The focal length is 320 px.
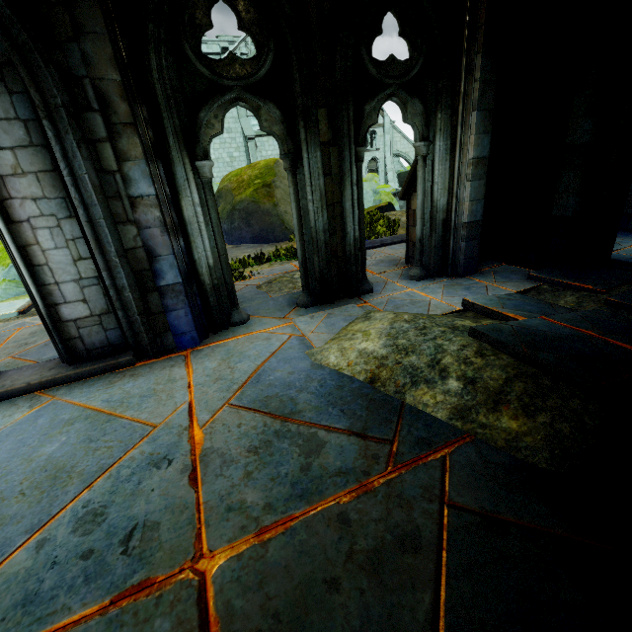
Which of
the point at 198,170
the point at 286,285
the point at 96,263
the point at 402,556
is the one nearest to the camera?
the point at 402,556

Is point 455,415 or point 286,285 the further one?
point 286,285

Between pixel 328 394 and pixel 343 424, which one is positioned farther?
pixel 328 394

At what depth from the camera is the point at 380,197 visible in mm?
27531

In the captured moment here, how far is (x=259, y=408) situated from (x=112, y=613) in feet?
5.13

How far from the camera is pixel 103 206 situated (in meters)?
3.26

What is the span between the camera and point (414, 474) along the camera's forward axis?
214cm

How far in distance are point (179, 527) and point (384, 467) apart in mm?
1380

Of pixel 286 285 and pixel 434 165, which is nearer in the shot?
pixel 434 165

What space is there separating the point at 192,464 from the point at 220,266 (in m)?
2.74

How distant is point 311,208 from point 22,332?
533 cm

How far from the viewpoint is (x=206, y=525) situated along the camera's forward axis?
6.44 feet

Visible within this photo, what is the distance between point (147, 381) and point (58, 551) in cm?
180

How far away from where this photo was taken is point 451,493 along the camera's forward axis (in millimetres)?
1990

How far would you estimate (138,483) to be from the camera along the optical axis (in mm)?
2305

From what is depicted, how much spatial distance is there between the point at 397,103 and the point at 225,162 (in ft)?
78.8

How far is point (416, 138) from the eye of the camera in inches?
193

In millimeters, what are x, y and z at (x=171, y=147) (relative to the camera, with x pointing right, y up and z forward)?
(-1647, 1917, 3598)

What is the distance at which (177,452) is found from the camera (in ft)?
8.32

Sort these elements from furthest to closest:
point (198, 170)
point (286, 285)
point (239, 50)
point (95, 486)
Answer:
point (239, 50)
point (286, 285)
point (198, 170)
point (95, 486)

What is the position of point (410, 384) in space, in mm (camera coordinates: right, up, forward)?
(866, -630, 2902)

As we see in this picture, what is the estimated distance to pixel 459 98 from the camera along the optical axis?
15.1 ft

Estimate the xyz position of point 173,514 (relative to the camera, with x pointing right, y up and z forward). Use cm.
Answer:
(-93, -129, 205)
